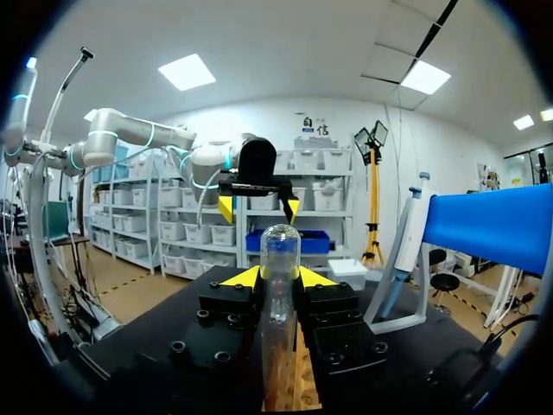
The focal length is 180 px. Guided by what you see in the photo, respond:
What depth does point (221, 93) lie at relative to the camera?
87.81 inches

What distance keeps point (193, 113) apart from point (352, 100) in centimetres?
253.5

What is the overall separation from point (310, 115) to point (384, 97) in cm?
119.6

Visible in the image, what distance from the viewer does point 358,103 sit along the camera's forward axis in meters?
2.269

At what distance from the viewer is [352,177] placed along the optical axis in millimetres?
1786

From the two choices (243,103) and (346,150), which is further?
(243,103)

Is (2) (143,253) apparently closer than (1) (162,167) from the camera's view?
No

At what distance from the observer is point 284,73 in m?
1.839

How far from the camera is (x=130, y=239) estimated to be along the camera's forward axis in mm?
2338

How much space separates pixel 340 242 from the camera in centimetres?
225.4

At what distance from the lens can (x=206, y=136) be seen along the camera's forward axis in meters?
2.492

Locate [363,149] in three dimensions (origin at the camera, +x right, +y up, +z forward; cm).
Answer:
(99.4, 63.2, 195.6)

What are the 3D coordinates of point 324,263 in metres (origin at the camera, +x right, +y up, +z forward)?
(0.542, -0.747, 2.098)

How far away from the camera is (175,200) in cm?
193.2

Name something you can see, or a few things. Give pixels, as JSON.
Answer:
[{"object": "clear test tube", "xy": [278, 295]}]

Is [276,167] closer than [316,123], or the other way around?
[276,167]

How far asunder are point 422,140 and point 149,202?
4.205m

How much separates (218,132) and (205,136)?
224 mm
